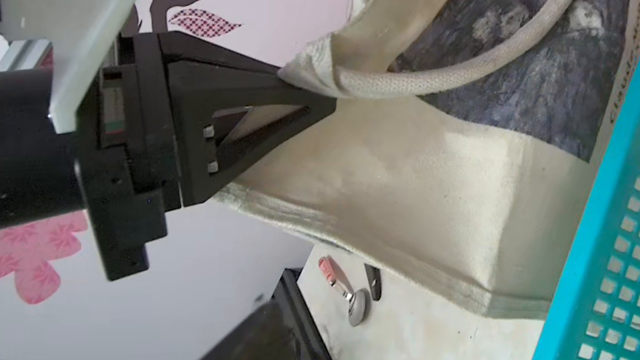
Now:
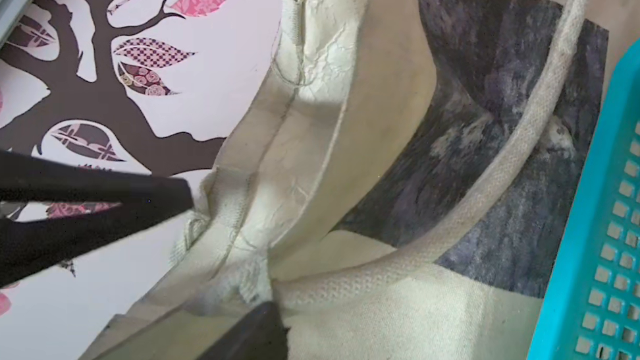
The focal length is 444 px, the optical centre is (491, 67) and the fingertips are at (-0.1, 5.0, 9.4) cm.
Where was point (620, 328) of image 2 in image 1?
[636, 294]
